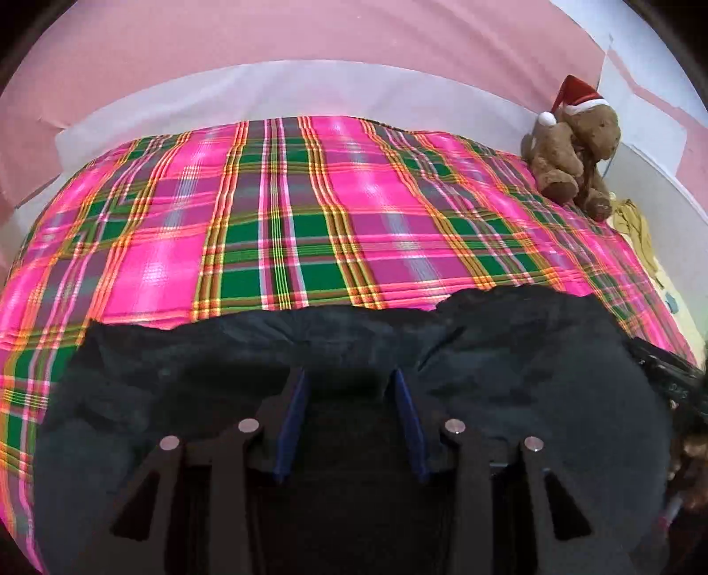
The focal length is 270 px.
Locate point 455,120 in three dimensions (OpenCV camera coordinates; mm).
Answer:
(285, -496, 575)

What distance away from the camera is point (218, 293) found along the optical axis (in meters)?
0.22

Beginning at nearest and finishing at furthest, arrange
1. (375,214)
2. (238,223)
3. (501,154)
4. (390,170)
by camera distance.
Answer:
(238,223)
(375,214)
(390,170)
(501,154)

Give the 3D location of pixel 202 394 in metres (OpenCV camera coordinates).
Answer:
(-0.076, 0.047, 0.121)

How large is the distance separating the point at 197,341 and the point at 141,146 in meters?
0.57

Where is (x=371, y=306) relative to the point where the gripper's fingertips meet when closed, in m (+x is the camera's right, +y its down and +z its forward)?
(0.019, -0.032, 0.103)

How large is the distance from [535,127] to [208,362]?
39.23 inches

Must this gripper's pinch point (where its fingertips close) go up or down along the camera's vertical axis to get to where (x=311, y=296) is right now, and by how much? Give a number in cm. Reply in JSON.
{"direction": "up", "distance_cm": 4.1}

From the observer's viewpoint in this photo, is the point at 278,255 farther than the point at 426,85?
No

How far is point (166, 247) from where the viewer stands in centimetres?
24.4

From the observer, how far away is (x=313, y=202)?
0.32 m

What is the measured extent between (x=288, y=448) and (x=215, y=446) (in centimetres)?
2.3

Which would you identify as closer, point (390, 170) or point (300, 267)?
point (300, 267)

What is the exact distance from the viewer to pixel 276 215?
0.965 feet

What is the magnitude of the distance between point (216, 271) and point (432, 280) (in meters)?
0.21

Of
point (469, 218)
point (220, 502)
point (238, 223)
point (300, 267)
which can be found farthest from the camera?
point (469, 218)

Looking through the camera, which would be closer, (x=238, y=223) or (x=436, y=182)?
(x=238, y=223)

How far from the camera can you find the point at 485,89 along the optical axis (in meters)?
0.50

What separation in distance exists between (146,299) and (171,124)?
0.53m

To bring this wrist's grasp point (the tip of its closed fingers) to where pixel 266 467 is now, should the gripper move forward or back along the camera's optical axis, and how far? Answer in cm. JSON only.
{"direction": "back", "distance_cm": 6.8}

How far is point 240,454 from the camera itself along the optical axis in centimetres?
6.2

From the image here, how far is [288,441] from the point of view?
3.08 inches

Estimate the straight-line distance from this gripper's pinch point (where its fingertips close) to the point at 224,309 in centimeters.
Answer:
13.3

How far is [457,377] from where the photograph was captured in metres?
0.15

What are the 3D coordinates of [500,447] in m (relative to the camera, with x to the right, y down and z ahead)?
(0.047, 0.045, 0.067)

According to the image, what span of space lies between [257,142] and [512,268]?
0.46 meters

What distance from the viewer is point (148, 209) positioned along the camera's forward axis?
0.28 m
